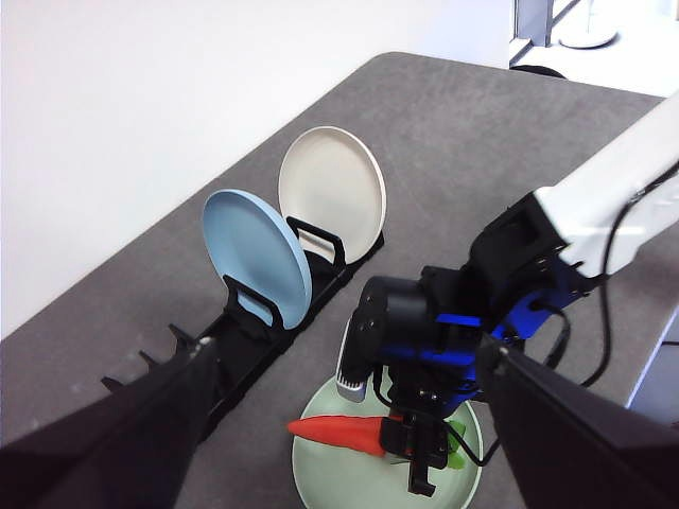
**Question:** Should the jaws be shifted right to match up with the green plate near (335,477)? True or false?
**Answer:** false

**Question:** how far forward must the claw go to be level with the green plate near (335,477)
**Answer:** I'd say 29.3 cm.

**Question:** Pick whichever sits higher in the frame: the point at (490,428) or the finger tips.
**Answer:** The finger tips are higher in the frame.

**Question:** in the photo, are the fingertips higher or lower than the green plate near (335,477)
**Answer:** In the photo, the fingertips appear higher than the green plate near (335,477).

